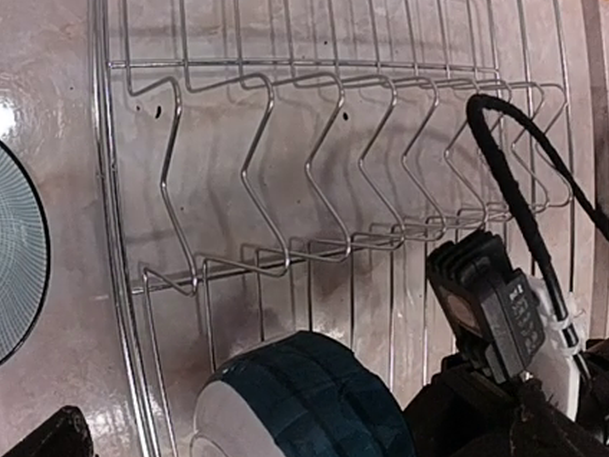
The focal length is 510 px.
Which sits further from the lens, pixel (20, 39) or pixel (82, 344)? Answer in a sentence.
Pixel (82, 344) is further away.
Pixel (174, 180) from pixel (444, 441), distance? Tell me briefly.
Roughly 7.4in.
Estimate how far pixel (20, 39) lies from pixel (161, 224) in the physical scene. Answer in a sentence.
The distance is about 4.9in.
